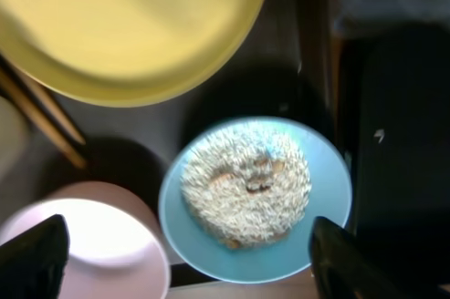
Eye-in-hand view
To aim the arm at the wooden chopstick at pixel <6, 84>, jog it 130 mm to the left and 15 mm up.
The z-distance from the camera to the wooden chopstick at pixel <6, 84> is 212 mm.
